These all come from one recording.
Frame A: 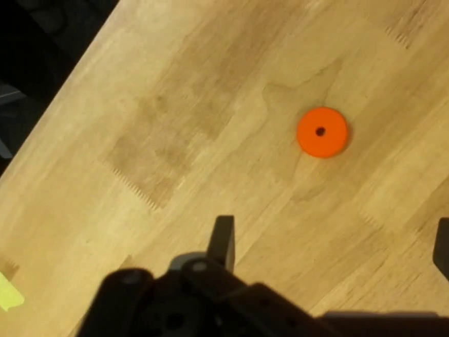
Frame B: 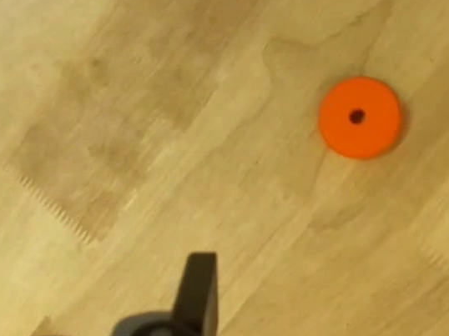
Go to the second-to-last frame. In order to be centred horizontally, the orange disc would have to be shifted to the left.
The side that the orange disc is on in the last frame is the right.
